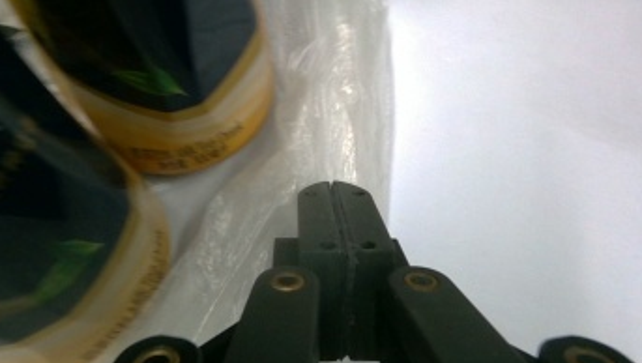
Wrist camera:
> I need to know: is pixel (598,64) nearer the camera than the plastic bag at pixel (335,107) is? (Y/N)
N
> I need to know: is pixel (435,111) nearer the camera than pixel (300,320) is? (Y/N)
N
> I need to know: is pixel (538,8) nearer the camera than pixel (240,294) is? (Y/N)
N
